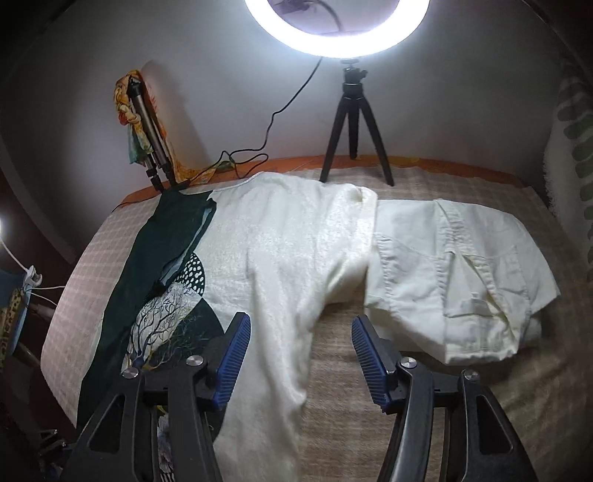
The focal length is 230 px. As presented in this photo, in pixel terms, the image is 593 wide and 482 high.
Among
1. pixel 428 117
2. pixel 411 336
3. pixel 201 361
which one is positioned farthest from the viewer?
pixel 428 117

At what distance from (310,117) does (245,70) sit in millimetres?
169

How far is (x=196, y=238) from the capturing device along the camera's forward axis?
341 millimetres

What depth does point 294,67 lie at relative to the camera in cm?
32.2

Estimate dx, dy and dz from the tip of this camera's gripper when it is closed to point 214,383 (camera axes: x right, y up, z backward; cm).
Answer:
(-2.9, -0.7, 6.4)

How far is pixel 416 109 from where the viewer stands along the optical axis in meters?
0.347

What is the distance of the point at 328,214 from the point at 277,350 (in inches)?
7.71

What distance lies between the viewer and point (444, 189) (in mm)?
352

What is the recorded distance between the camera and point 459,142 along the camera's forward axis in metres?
0.370

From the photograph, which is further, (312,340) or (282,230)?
(282,230)

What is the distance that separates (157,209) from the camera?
0.418 metres

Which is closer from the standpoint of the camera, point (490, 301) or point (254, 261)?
point (490, 301)

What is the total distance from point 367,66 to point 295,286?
40.6 cm

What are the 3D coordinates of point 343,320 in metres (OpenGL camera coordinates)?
(0.047, -0.068, -0.224)

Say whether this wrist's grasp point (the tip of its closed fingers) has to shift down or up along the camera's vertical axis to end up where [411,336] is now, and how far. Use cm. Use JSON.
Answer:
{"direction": "down", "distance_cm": 3.3}

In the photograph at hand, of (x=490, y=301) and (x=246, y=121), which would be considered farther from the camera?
(x=246, y=121)

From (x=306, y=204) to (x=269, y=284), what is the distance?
0.490ft

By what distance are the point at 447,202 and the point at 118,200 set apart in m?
0.962

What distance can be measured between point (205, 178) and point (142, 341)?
0.385 meters

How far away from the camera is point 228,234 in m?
0.334

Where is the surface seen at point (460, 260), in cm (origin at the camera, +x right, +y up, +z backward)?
(18.1, -0.7, -20.5)

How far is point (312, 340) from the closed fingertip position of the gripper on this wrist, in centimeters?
9.9

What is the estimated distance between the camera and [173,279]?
29.2 centimetres

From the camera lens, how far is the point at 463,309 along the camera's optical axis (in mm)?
168

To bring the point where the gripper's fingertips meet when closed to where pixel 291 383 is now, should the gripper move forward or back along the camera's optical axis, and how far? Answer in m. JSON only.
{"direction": "forward", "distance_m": 0.058}

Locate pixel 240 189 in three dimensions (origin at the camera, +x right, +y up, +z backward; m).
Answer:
(-0.108, 0.125, -0.418)

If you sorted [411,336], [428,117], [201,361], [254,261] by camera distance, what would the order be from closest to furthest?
1. [201,361]
2. [411,336]
3. [254,261]
4. [428,117]
